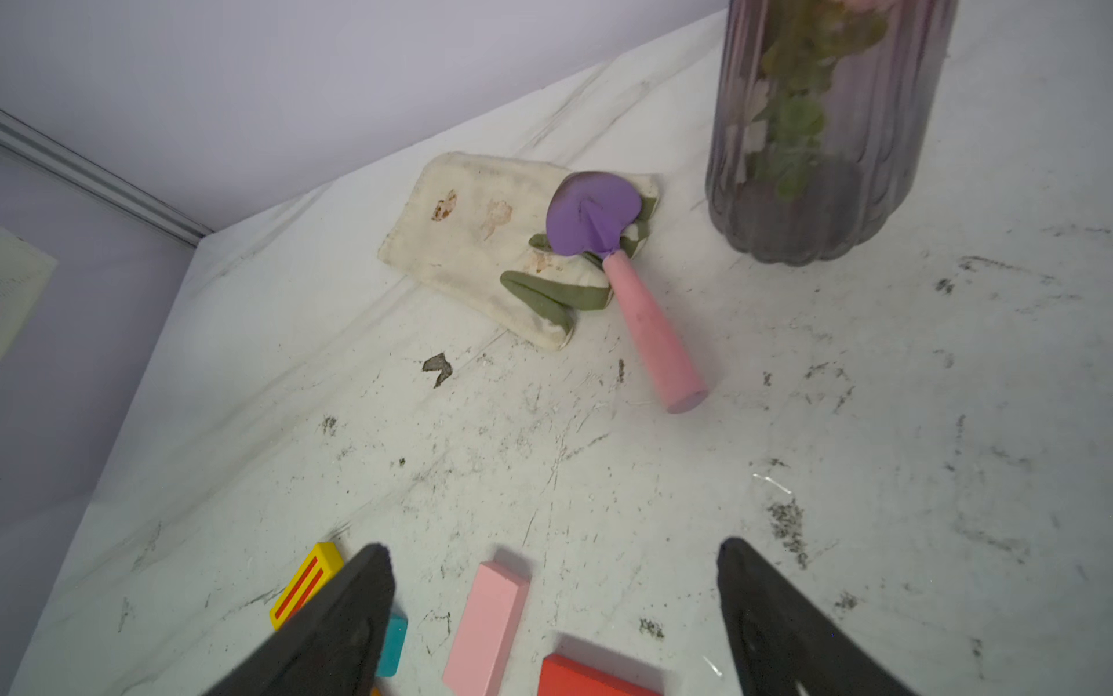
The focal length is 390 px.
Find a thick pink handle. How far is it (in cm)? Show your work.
Position in the image: (682, 390)
Edge pixels: (605, 257), (692, 408)
Span in pixels = √((692 − 605)² + (408 − 257)²) = 174 px
Actual span ≈ 10.2 cm
Depth = focal length × actual span ÷ span in pixels = 390 × 10.2 ÷ 174 = 22.9 cm
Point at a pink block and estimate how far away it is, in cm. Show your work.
Position in the image: (496, 600)
Edge pixels: (459, 624), (512, 641)
Span in pixels = √((512 − 459)² + (641 − 624)²) = 56 px
Actual span ≈ 3.3 cm
Depth = focal length × actual span ÷ span in pixels = 390 × 3.3 ÷ 56 = 23.0 cm
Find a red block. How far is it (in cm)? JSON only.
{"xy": [562, 673], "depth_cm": 19.8}
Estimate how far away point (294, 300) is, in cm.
45.4
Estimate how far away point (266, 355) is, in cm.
43.6
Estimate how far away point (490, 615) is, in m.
0.225
